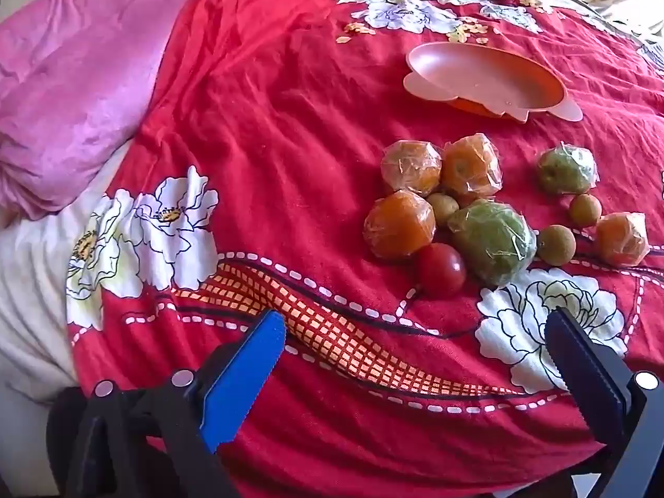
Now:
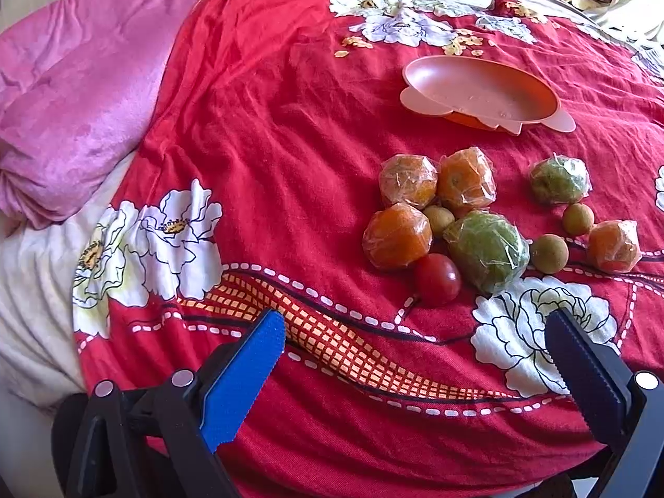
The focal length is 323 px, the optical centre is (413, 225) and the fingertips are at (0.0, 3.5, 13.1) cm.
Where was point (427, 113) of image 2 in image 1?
[431, 98]
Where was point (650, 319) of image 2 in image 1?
[657, 314]
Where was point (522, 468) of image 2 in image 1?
[524, 466]
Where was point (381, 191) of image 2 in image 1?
[383, 178]
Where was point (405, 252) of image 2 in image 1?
[407, 241]
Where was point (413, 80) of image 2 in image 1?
[417, 65]
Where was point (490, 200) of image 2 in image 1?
[496, 188]
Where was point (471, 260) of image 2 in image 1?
[476, 251]
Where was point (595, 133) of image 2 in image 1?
[602, 123]
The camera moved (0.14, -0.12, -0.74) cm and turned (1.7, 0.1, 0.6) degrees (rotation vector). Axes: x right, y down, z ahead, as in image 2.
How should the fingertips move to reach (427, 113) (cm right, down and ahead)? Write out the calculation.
Same point in image 1: (431, 98)
Lens distortion: small
Without the rotation = (431, 98) rotated by (-1.7, -0.1, -0.6) degrees = (429, 109)
Shift in y = 109 - 113 = -4 px, too small to triangulate
Estimated depth: about 23.8 cm
Right of the camera: about 1.1 cm
Down from the camera: about -8.7 cm
From the fingertips = (right, down, depth) - fingertips = (1.1, -8.7, 23.8) - (0.0, 3.5, 13.1) = (1.1, -12.2, 10.7) cm
Between the fingers? no
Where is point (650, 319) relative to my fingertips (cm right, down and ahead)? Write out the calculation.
Same point in image 1: (657, 314)
Lens distortion: too large to triangulate
Estimated depth: about 18.1 cm
Right of the camera: about 17.3 cm
Down from the camera: about 6.8 cm
From the fingertips = (right, down, depth) - fingertips = (17.3, 6.8, 18.1) - (0.0, 3.5, 13.1) = (17.3, 3.3, 5.0) cm
Between the fingers? no
